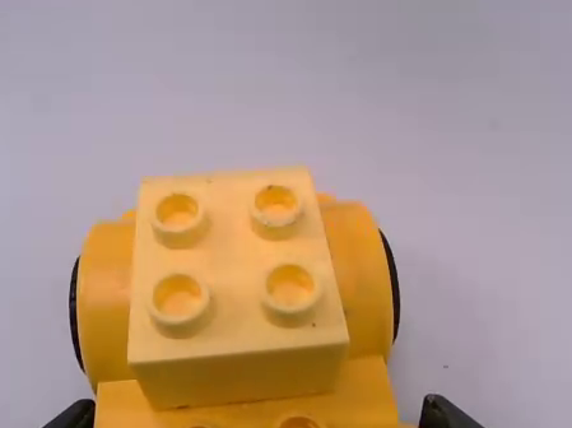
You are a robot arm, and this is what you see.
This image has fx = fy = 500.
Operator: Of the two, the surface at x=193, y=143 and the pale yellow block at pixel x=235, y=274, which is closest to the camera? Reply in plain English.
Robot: The pale yellow block at pixel x=235, y=274 is closest.
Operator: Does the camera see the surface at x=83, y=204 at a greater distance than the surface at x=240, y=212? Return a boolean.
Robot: True
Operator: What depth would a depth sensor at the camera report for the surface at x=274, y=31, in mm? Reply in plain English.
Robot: 196 mm.
